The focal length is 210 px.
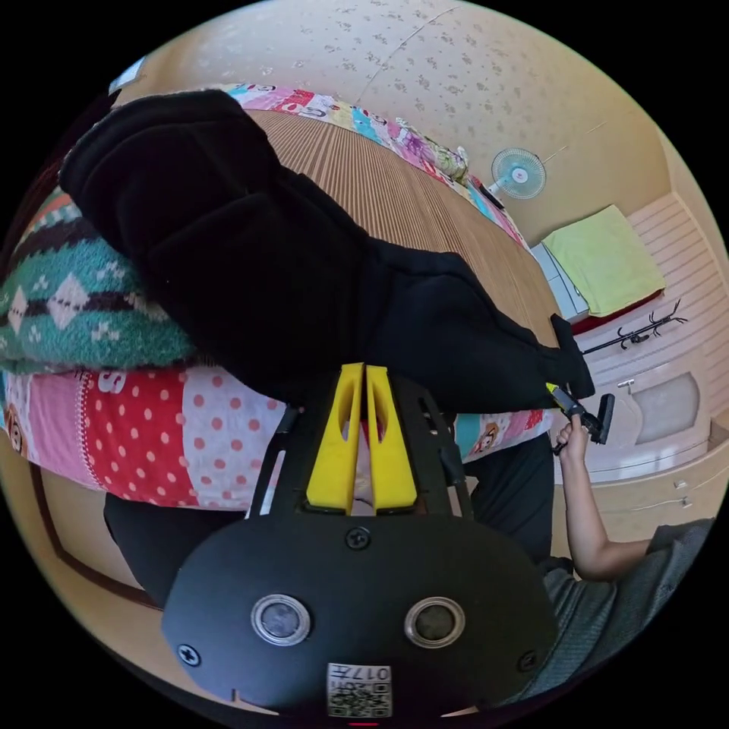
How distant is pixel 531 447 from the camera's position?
0.394 meters

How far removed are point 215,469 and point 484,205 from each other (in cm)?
130.3

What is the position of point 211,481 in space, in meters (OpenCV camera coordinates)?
(-0.109, 0.076, 0.114)

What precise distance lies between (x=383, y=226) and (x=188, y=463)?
0.363m

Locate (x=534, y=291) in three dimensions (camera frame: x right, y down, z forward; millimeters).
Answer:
(655, -321, 657)

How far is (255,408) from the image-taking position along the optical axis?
0.134 meters

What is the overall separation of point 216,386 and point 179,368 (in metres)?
0.030

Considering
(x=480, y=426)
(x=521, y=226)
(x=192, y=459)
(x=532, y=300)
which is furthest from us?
(x=521, y=226)

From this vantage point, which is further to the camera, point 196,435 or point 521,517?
point 521,517

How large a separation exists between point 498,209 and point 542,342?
0.973 m

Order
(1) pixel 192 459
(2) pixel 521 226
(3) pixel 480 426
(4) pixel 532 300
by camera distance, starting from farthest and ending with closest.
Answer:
1. (2) pixel 521 226
2. (4) pixel 532 300
3. (3) pixel 480 426
4. (1) pixel 192 459

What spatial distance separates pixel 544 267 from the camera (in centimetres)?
138.9

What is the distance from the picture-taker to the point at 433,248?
0.343 m

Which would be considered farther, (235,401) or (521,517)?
(521,517)

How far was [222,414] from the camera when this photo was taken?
122 mm

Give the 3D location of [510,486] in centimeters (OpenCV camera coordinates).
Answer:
(30.9, 24.6, 36.4)

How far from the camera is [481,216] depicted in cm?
63.6

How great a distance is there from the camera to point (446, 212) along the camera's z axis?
45.4 cm

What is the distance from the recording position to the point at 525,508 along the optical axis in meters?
0.317

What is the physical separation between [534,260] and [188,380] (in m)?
1.457

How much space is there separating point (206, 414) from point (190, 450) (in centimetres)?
2.8

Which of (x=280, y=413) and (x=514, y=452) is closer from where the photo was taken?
(x=280, y=413)

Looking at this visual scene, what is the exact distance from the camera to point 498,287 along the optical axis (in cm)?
45.7
